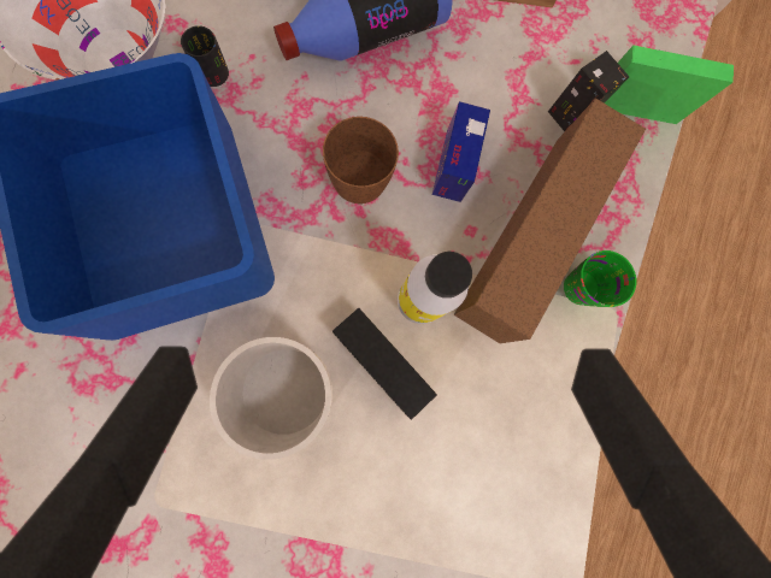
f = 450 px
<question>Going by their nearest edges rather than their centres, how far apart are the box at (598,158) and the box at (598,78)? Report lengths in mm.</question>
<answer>11 mm.</answer>
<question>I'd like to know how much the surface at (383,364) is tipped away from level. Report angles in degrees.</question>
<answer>0 degrees.</answer>
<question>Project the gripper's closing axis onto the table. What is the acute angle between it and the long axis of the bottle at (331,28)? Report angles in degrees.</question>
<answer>25 degrees.</answer>
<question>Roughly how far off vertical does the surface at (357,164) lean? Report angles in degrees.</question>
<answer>90 degrees.</answer>
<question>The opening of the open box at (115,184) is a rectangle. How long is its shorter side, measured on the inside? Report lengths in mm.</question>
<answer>148 mm.</answer>
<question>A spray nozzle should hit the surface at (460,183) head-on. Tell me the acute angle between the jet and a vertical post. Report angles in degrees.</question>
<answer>89 degrees.</answer>
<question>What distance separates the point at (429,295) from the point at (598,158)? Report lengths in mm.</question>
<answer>197 mm.</answer>
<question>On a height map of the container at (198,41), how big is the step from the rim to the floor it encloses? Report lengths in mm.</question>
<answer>43 mm.</answer>
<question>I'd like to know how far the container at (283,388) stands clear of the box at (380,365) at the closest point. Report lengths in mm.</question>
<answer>22 mm.</answer>
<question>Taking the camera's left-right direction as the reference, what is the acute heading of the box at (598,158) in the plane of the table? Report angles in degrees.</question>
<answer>58 degrees.</answer>
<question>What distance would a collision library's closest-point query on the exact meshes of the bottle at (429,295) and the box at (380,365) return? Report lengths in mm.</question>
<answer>29 mm.</answer>
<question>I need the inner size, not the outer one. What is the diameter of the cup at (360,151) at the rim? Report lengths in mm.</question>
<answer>62 mm.</answer>
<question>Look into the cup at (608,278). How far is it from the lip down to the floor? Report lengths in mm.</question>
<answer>47 mm.</answer>
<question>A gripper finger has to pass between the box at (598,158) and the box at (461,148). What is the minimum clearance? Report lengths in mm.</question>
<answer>50 mm.</answer>
